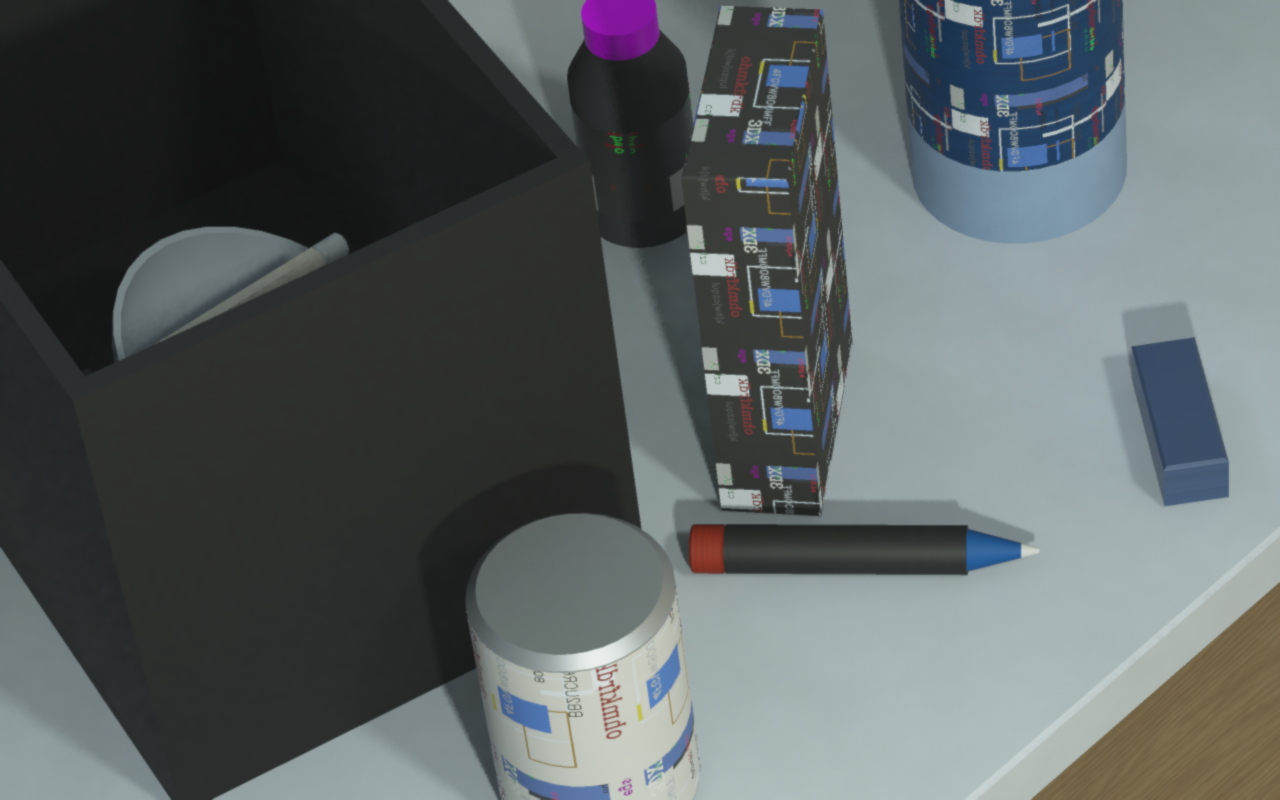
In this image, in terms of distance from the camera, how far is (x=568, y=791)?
1.672m

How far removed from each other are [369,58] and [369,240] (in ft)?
0.432

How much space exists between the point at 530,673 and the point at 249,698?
135 mm

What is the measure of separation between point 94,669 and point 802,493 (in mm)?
276

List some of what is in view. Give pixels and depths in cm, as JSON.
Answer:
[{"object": "bottle", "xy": [632, 121], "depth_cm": 186.8}, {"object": "block", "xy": [1180, 422], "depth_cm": 179.2}]

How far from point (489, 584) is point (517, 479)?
0.076 meters

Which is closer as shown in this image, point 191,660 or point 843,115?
point 191,660

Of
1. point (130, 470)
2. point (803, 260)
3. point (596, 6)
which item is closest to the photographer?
point (130, 470)

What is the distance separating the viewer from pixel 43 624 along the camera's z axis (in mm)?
1806

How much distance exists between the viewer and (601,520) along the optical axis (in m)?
1.666

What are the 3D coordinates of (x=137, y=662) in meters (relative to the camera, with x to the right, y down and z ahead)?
(-0.179, 0.094, 1.679)

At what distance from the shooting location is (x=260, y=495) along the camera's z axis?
1.651 m

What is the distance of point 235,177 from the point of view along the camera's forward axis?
1.965 meters

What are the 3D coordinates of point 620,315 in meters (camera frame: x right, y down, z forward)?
(-0.008, -0.034, 1.893)

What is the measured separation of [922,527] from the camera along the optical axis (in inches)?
69.80

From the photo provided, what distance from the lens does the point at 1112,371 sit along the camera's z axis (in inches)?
72.64

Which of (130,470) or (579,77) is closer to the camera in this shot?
(130,470)

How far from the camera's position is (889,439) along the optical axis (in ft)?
6.008
